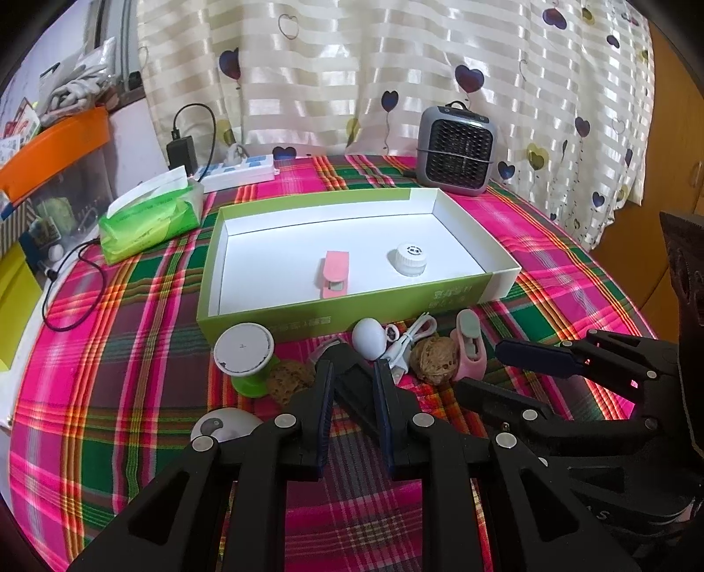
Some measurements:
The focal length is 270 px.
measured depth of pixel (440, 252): 0.257 meters
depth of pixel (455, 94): 0.420 meters
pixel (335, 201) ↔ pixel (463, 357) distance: 0.199 meters
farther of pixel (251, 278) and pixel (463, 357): pixel (251, 278)
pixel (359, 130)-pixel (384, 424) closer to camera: pixel (384, 424)
